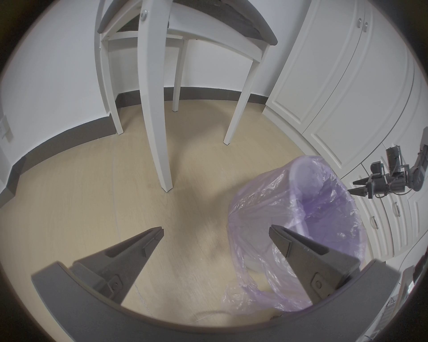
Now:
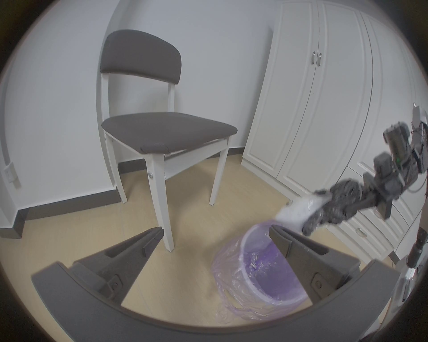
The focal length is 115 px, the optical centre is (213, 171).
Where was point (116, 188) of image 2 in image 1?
[109, 115]
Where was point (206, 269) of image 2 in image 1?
[211, 220]
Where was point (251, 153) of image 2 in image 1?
[277, 100]
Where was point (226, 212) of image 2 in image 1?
[243, 155]
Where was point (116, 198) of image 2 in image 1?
[110, 128]
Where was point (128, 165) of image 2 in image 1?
[129, 98]
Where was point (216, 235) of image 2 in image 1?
[229, 178]
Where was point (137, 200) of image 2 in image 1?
[135, 131]
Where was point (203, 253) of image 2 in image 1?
[210, 199]
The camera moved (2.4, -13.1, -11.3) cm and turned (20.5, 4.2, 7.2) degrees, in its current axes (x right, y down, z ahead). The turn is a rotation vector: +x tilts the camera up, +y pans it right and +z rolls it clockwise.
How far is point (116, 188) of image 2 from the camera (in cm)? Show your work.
In image 1: (109, 115)
Lens distortion: too large to triangulate
Depth ~ 46.9 cm
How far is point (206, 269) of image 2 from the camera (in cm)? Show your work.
In image 1: (211, 220)
Lens distortion: too large to triangulate
Depth ~ 35.6 cm
